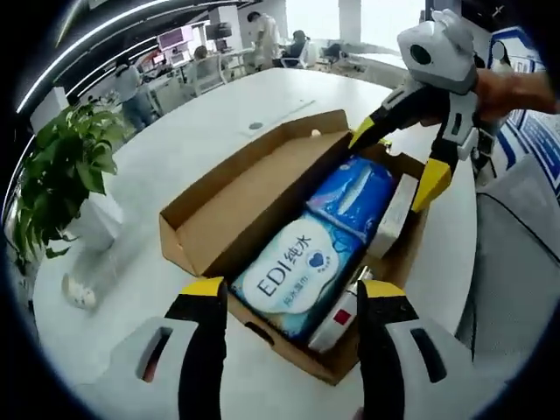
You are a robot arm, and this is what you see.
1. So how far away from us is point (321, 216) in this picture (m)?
That's 0.228 m.
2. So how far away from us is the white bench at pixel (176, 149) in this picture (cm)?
45.4 cm or so.
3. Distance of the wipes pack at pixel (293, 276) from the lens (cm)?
Estimated at 17.2 cm.
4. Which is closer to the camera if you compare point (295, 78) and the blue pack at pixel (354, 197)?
The blue pack at pixel (354, 197) is nearer.
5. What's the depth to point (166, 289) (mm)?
Maybe 221 mm.
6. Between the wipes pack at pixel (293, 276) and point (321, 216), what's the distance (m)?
approx 0.086 m
